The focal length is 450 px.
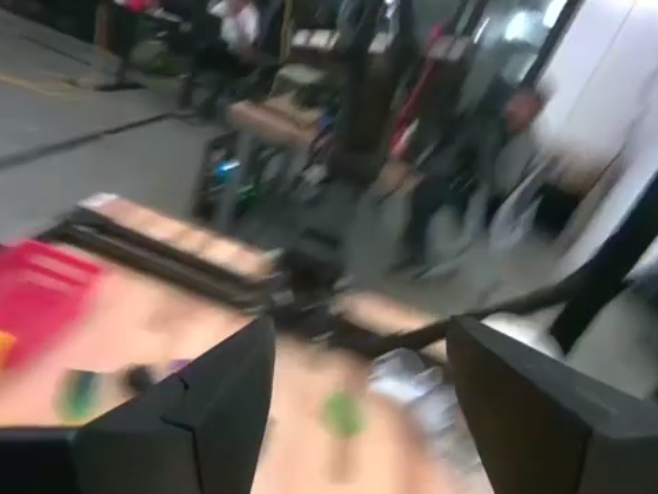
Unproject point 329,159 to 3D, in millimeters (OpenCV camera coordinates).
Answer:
(1, -110, 565)

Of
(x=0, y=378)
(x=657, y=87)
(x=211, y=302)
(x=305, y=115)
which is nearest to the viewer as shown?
(x=0, y=378)

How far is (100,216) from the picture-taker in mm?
718

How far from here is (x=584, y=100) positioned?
3817mm

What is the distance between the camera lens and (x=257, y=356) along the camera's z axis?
0.08 meters

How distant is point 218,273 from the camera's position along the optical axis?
28.01 inches

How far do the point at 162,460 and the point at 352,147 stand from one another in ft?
1.61

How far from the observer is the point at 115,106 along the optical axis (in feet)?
13.09

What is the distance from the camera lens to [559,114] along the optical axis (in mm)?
3877

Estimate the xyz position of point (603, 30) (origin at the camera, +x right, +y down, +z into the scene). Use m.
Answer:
(2.234, -1.755, 3.600)

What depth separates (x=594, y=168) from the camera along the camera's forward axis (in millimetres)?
3815

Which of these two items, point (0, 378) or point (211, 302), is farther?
point (211, 302)

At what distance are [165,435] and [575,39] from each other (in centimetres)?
450.9

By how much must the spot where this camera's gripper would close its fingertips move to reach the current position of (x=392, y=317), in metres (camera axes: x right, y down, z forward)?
(0.107, 0.110, 0.707)

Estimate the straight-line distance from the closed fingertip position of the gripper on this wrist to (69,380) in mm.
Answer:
463

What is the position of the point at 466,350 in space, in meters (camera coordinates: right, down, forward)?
(0.029, 0.022, 0.094)

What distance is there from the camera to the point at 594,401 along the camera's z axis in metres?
0.07

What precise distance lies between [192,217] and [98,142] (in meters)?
1.16

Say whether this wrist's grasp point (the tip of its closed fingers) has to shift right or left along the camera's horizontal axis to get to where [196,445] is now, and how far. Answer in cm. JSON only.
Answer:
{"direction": "left", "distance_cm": 2.7}

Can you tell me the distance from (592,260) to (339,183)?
343mm

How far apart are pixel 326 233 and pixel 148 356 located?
28.4 cm

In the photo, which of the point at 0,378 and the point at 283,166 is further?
the point at 283,166

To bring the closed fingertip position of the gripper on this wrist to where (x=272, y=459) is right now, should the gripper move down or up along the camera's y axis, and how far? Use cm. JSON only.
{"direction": "down", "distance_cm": 20.5}

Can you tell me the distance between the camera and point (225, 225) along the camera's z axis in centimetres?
219.8

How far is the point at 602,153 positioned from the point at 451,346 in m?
4.59

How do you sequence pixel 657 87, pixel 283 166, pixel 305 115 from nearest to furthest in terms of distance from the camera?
pixel 305 115, pixel 283 166, pixel 657 87

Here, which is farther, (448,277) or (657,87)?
(657,87)
